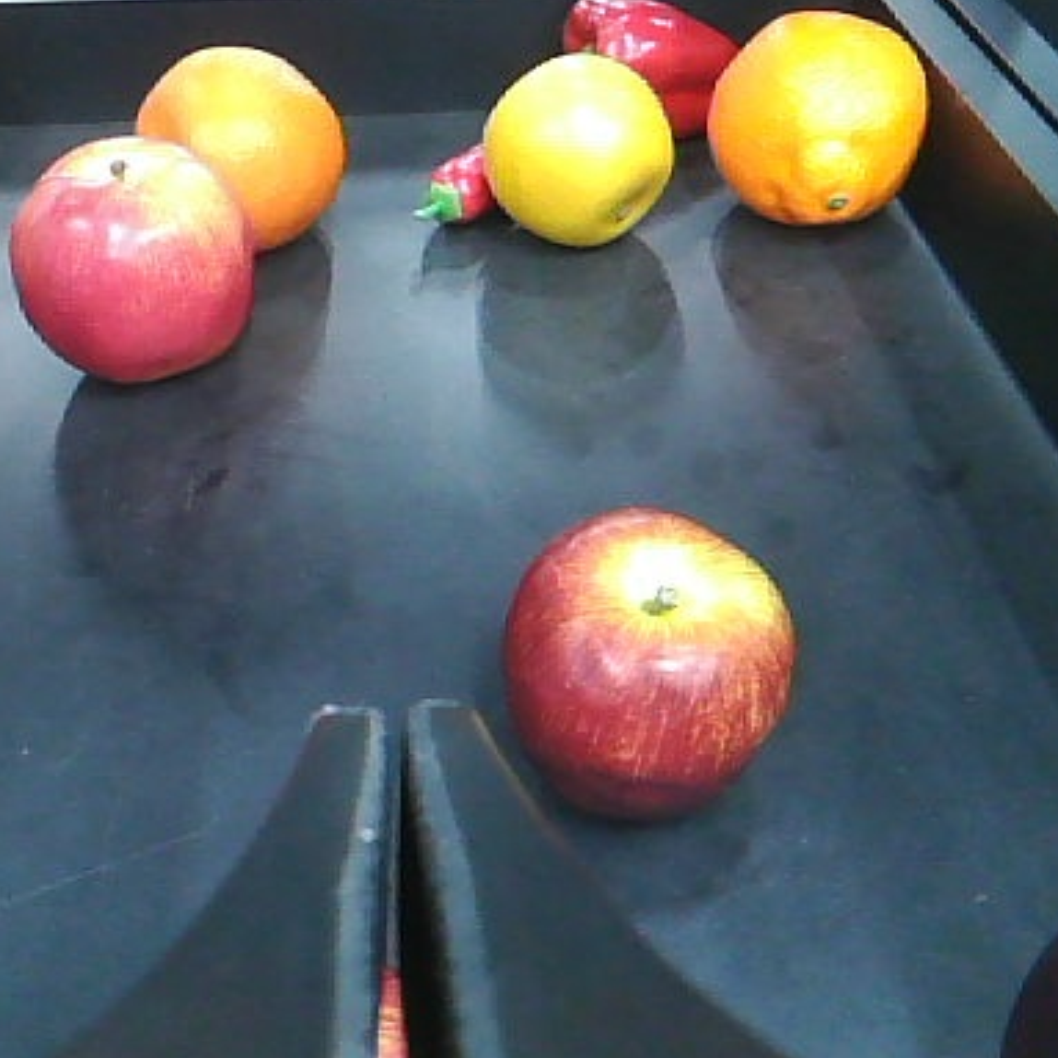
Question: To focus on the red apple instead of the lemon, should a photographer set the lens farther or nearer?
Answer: nearer

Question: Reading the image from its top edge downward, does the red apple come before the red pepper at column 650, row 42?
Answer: no

